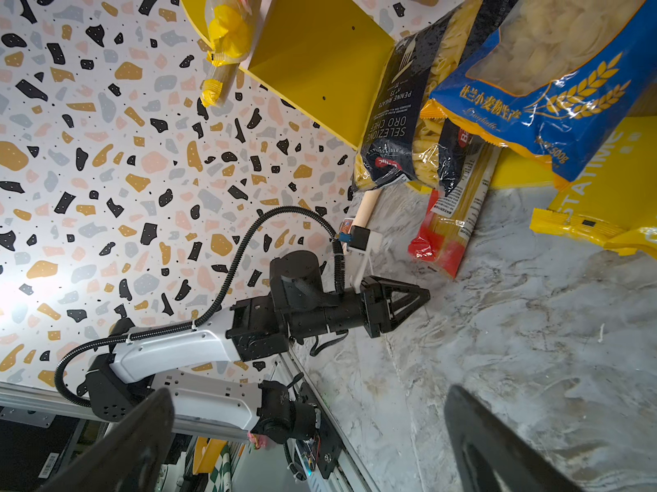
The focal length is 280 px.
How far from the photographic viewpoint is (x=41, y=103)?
592 mm

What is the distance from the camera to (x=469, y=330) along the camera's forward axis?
0.400m

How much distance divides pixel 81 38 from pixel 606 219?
1008mm

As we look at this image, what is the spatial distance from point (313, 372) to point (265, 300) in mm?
347

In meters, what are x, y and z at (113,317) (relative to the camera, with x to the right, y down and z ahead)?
(-0.570, 0.178, 0.691)

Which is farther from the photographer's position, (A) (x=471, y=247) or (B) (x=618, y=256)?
(A) (x=471, y=247)

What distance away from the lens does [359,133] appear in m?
0.501

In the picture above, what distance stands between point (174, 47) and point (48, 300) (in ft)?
2.211

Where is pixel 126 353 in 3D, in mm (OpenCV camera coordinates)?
(-284, 140, 368)

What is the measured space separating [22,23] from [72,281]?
557 millimetres

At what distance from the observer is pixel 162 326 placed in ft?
1.296

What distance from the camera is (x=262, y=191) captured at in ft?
2.672

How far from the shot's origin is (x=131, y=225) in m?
0.690

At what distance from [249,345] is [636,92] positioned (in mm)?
425

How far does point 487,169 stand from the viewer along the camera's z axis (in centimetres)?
43.4

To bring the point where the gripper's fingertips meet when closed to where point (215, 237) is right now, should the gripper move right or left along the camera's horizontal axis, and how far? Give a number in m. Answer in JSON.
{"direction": "left", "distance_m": 0.320}

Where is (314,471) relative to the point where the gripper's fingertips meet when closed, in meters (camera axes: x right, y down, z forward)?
(-0.021, 0.362, 0.448)

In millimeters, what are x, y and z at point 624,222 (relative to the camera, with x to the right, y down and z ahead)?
(277, -22, 282)

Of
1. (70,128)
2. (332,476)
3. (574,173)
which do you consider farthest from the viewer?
(70,128)

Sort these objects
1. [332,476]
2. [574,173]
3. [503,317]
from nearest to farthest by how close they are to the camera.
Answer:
[574,173], [503,317], [332,476]

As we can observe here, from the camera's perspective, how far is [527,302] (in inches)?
14.02

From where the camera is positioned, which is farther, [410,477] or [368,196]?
[368,196]

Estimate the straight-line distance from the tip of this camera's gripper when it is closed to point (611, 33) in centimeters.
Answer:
27.3

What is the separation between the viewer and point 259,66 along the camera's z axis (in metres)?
0.414

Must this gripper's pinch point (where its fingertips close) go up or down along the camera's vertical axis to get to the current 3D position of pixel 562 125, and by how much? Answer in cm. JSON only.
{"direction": "up", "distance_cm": 13.1}

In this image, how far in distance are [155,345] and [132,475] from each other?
0.361m

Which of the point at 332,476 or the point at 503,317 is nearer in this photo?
the point at 503,317
